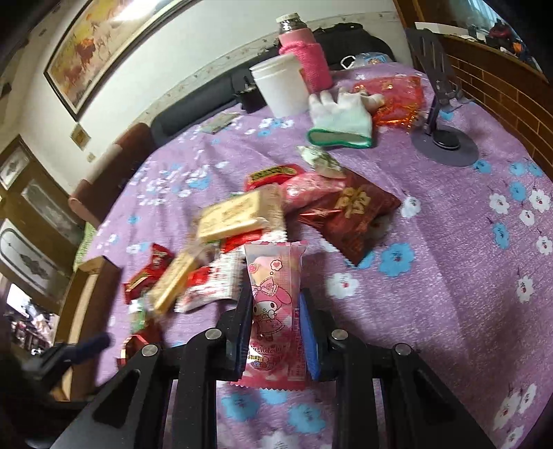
1. What depth does the camera see the surface at (135, 293) at? Roughly is fine. Use a full sentence.
The camera sees the surface at (135, 293) at a depth of 209 mm.
2. So is the surface at (394, 158) further from the camera than 70 mm, would you say? Write 1 for yes and 0 for no.
1
3. Farther one, the surface at (303, 168) or the surface at (410, 295)? Use a full sentence.
Of the surface at (303, 168) and the surface at (410, 295), the one farther from the camera is the surface at (303, 168).
4. Tell me if the surface at (213, 321) is beyond 60 mm from the camera. Write 1 for yes and 0 for no.
1
5. So how far is the surface at (394, 158) from the surface at (213, 321)? Roughly is fine. Use a full sentence.
The estimated distance from the surface at (213, 321) to the surface at (394, 158) is 217 mm.
6. What's the depth to the surface at (225, 102)? Roughly is fine. Use a full sentence.
Measured from the camera, the surface at (225, 102) is 1193 mm away.
7. Does the gap between the lens and the surface at (317, 274) exceed 200 mm? Write 1 for yes and 0 for no.
0
